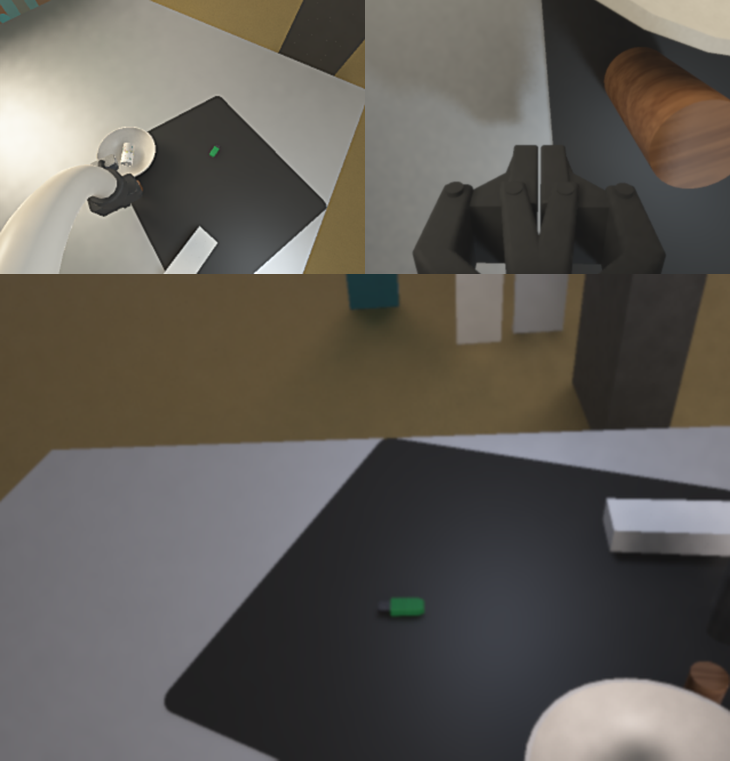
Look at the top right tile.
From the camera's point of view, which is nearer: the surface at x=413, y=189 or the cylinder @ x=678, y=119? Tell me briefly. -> The cylinder @ x=678, y=119, I think.
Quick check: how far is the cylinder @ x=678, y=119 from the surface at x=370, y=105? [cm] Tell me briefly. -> 11.0 cm
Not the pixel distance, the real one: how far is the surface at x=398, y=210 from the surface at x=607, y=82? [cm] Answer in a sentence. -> My estimate is 11.3 cm.
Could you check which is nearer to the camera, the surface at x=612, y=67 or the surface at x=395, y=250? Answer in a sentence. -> That's the surface at x=612, y=67.
